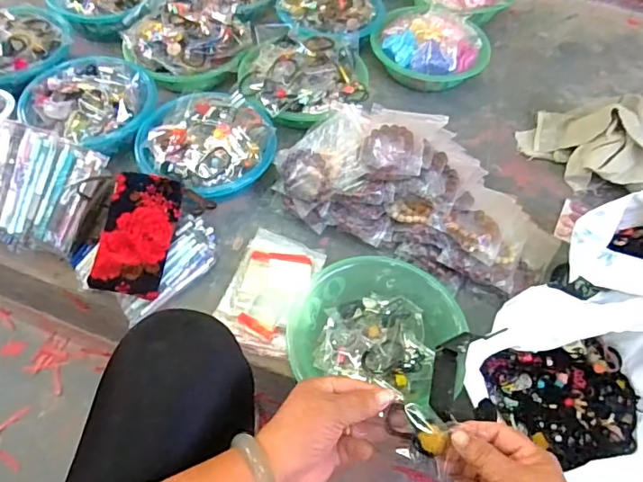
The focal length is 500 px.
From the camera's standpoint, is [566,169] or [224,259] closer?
[224,259]

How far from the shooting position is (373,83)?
3.480ft

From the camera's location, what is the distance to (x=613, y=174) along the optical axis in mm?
887

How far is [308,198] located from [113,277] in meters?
0.311

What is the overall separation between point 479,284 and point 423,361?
16.1cm

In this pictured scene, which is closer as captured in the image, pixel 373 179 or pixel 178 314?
pixel 178 314

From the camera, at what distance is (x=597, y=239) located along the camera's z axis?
0.723m

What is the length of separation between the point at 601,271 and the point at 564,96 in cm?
50.8

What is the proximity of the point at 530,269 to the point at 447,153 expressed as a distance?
0.735 feet

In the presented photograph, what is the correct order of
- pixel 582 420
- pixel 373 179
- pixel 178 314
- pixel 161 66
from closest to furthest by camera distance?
pixel 178 314, pixel 582 420, pixel 373 179, pixel 161 66

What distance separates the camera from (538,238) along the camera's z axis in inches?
32.68

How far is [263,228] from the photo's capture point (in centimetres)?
82.1

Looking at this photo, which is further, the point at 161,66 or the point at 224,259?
the point at 161,66

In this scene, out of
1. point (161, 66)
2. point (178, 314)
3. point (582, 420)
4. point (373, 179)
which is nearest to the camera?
point (178, 314)

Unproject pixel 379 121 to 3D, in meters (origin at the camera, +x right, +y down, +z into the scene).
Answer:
(0.092, -0.189, 0.800)

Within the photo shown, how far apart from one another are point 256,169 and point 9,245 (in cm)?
39.7

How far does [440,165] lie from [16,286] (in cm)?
71.1

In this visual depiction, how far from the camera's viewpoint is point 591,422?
2.087ft

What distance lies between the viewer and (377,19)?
1.064 m

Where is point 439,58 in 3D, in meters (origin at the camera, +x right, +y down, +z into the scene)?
(0.225, -0.351, 0.965)

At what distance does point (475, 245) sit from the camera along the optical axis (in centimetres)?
75.2

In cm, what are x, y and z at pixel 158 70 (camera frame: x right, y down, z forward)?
(-30.3, -31.6, 93.4)

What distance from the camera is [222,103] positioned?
873 millimetres
